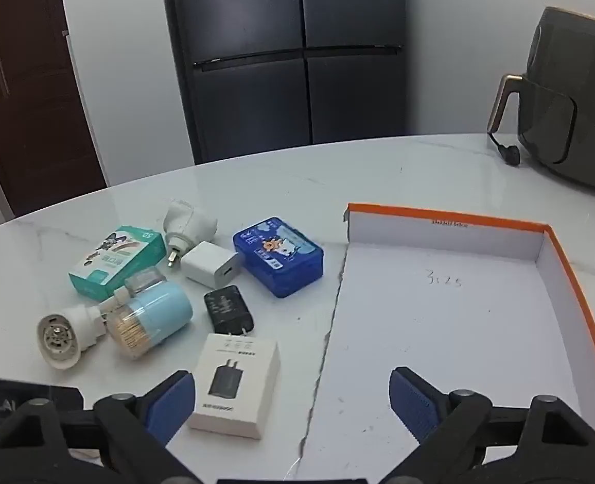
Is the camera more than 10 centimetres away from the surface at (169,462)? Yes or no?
No
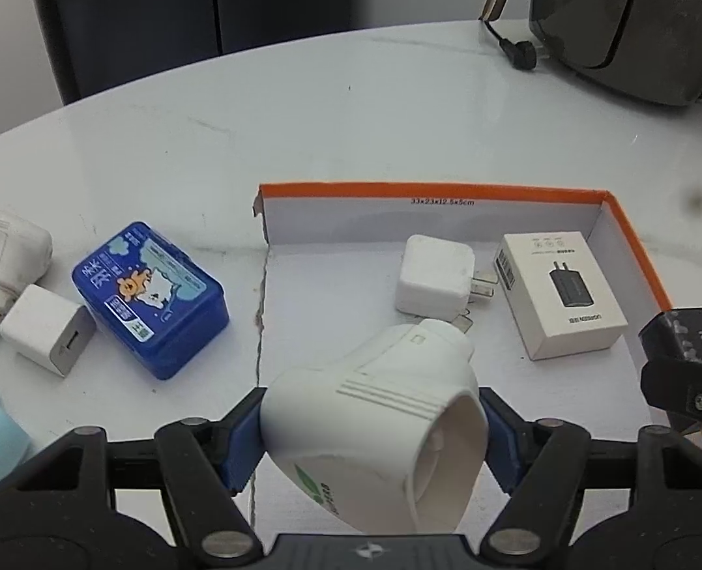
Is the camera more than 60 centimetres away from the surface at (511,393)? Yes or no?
No
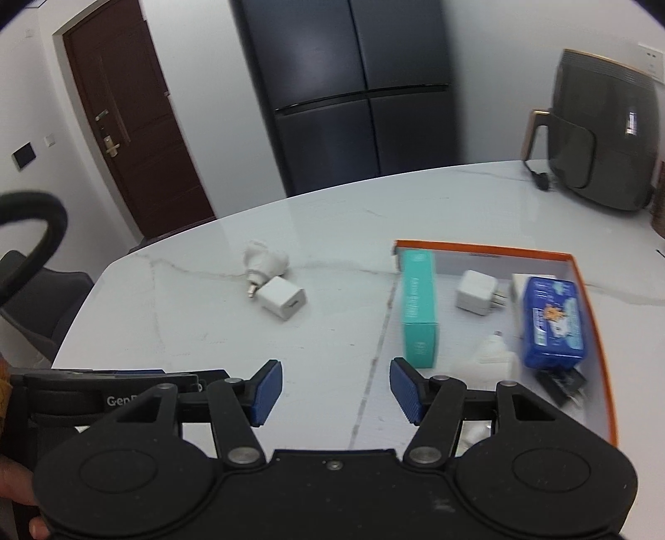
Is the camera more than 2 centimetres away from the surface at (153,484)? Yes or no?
Yes
